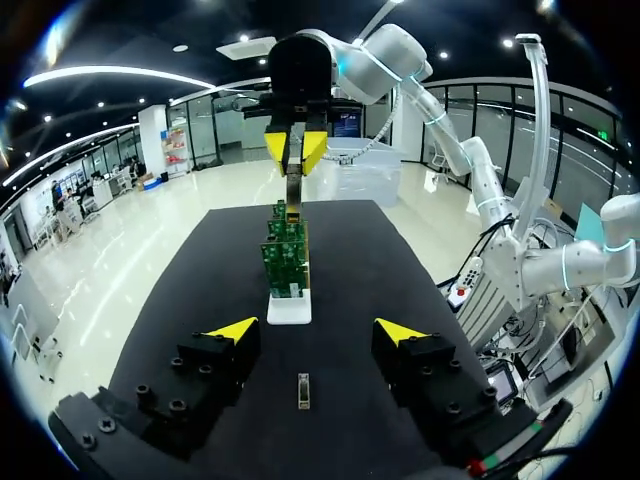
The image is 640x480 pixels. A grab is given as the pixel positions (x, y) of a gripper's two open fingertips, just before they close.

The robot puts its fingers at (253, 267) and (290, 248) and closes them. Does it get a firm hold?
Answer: Yes

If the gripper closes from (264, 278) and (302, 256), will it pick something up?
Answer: No

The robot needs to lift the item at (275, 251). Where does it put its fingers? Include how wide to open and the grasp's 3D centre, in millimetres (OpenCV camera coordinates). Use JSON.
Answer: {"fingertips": [[259, 258], [310, 256]], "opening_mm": 81, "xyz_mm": [-59, 22, 323]}

